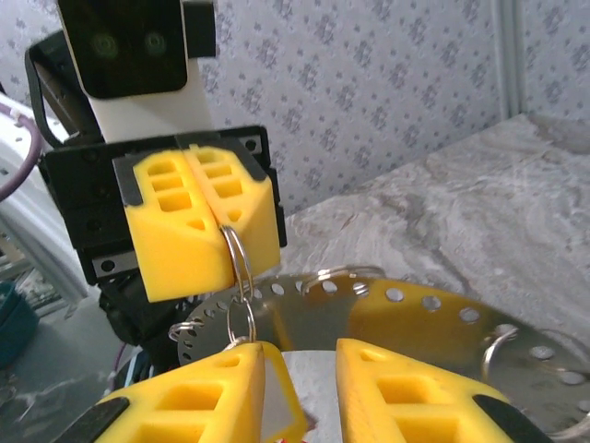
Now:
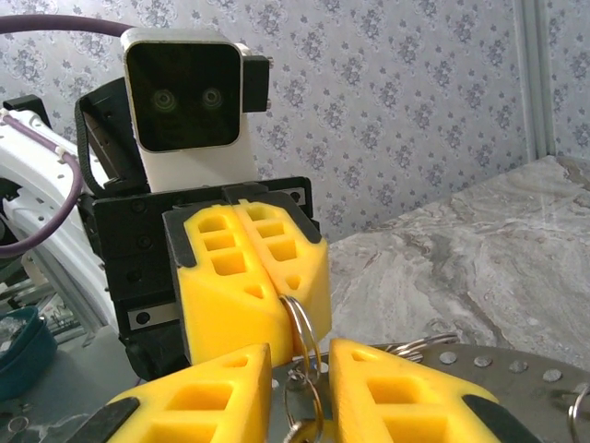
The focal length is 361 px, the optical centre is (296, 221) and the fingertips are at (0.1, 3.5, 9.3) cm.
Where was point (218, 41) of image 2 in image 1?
out of view
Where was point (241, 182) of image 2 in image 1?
[194, 130]
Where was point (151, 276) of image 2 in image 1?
[111, 225]
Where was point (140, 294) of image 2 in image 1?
[102, 243]
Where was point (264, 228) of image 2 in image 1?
[211, 170]
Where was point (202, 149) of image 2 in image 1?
[150, 97]
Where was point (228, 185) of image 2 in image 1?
[181, 133]
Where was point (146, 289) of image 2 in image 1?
[107, 237]
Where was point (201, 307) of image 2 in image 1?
[149, 243]
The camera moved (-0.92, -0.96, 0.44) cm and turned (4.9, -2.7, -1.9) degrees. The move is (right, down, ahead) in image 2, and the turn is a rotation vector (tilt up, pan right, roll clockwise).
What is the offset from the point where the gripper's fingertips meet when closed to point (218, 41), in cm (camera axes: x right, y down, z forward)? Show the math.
Same point in image 1: out of view, so can't triangulate
Estimated depth ≈ 13.5 cm
Right of the camera = (x − centre x) × depth ÷ focal length = (218 − 296) × 13.5 ÷ 361 = -2.9 cm
Down from the camera = (y − centre y) × depth ÷ focal length = (41 − 221) × 13.5 ÷ 361 = -6.7 cm
From the fingertips = (right, down, depth) − fingertips = (-2.9, -6.7, 13.5) − (0.1, 3.5, 9.3) = (-3.0, -10.2, 4.2) cm
Would closing now pinch that exact spot? no
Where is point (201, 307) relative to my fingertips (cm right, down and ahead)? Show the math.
Same point in image 1: (149, 243)
Lens distortion: small
With the camera's turn undone = (149, 243) rotated by (-4.9, 2.7, 1.9) degrees = (166, 269)
Parallax in y = 269 − 307 = -38 px
Pixels from centre = 269 − 221 = 48 px
Depth = (focal length × move down − pixels from centre × move ahead) ÷ parallax = (361 × (-0.96) − 48 × 0.44) ÷ (-38) = (-346.56 − 21.12) ÷ (-38) = -367.68 ÷ (-38) = 9.7 cm
Right of the camera = (x − centre x) × depth ÷ focal length = (201 − 296) × 9.7 ÷ 361 = -2.6 cm
Down from the camera = (y − centre y) × depth ÷ focal length = (307 − 221) × 9.7 ÷ 361 = 2.3 cm
From the fingertips = (right, down, depth) − fingertips = (-2.6, 2.3, 9.7) − (0.1, 3.5, 9.3) = (-2.7, -1.2, 0.4) cm
Would closing now pinch that exact spot? maybe
